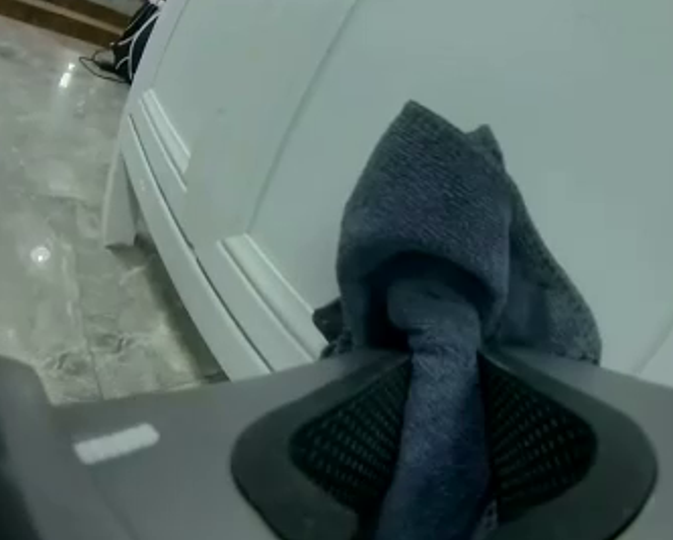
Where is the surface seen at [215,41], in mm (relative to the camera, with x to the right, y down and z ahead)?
(-110, -170, 210)

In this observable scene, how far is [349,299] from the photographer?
116 millimetres

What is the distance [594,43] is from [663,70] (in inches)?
0.94

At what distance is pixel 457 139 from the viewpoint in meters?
0.088

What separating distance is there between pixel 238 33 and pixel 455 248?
0.709ft

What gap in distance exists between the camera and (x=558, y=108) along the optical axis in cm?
6.6

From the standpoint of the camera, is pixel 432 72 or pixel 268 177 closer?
pixel 432 72

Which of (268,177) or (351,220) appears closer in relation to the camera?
(351,220)

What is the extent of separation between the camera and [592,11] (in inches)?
1.94

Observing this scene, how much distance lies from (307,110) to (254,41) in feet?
0.276

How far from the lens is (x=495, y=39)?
2.94 inches

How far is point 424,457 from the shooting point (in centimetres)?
9.8

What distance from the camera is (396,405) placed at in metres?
0.099

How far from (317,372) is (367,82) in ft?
0.363

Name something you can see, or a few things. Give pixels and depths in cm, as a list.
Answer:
- cloth [438,273]: 9.5 cm
- door panel [649,29]: 3.9 cm

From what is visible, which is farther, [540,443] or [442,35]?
[442,35]

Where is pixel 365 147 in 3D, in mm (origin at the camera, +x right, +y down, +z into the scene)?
(10, -49, 119)

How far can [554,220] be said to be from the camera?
0.073 meters
